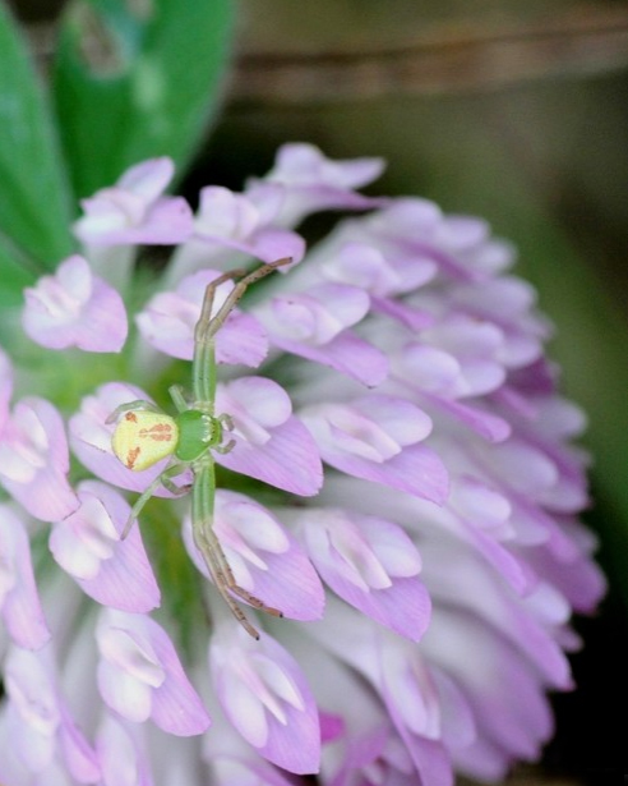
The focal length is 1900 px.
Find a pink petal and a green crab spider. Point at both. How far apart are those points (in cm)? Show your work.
Pink petal: pixel (106, 551), depth ≈ 7.3 cm
Green crab spider: pixel (192, 441), depth ≈ 7.6 cm
Difference in the image plane ≈ 0.5 cm
Depth difference = 7.6 - 7.3 = 0.3 cm
Straight-line distance = sqrt(difference in the image plane^2 + depth difference^2) = sqrt(0.5^2 + 0.3^2) = 0.6 cm
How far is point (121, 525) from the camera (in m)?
0.07
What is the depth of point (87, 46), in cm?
9.7
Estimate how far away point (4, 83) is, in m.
0.09
